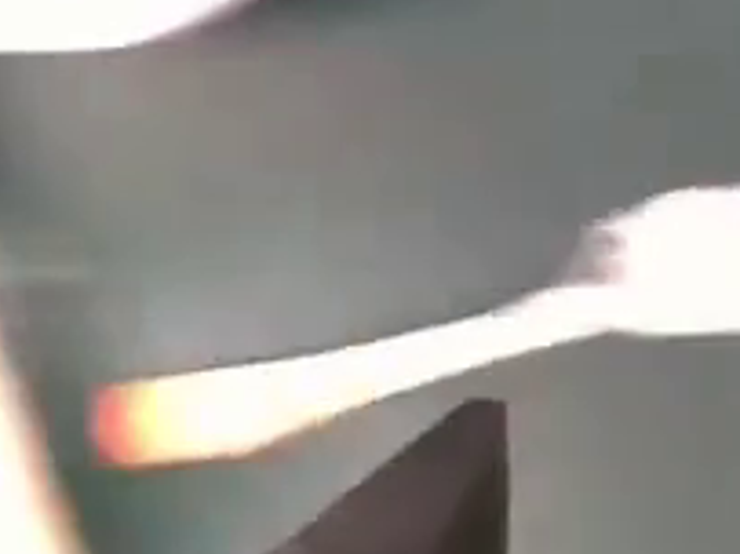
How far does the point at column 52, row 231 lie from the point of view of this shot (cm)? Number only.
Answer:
30.7
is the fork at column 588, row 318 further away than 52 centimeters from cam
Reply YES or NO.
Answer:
NO
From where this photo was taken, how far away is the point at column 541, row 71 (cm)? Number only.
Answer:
22.2
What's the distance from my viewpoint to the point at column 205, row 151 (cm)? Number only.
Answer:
27.4
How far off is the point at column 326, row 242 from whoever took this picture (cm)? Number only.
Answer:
25.9
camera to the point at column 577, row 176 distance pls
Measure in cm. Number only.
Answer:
22.1
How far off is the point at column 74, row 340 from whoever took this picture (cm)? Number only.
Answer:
31.1
